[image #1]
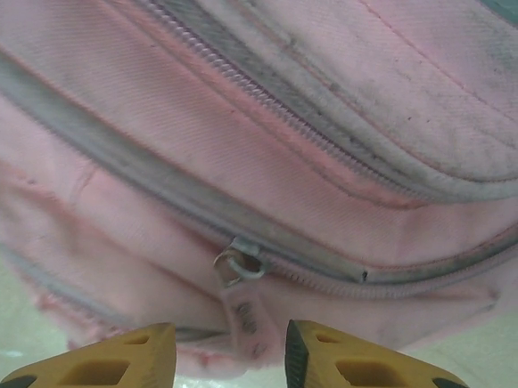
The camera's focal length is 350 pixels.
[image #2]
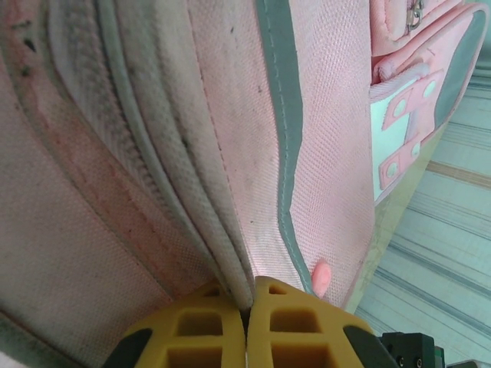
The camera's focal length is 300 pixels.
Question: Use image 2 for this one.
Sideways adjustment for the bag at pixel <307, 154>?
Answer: 0.029 m right

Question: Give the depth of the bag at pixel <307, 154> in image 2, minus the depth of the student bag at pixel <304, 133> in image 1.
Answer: 0.047 m

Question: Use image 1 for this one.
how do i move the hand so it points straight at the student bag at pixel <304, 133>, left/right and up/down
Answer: 0.019 m right and 0.049 m up

